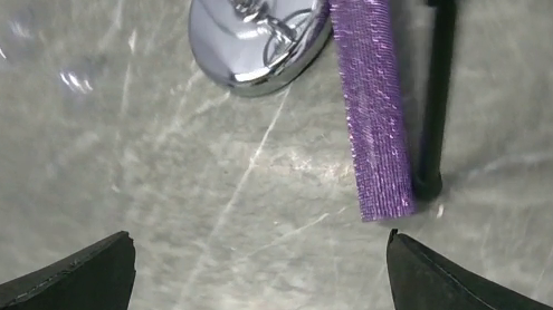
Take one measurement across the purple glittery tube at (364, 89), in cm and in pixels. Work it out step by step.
True size ≈ 3.7 cm
Edge pixels: (343, 92), (399, 85)
Size in the image = √((399 − 343)² + (92 − 85)²) = 56 px
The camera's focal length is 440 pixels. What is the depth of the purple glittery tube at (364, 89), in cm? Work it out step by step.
Distance from the camera = focal length × true size ÷ size in the image = 440 × 3.7 ÷ 56 = 29.1 cm
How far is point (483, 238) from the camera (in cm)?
28.5
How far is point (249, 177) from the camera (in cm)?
38.2
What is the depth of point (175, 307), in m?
0.409
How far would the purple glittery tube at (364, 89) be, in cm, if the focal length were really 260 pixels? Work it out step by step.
Distance from the camera = focal length × true size ÷ size in the image = 260 × 3.7 ÷ 56 = 17.2 cm
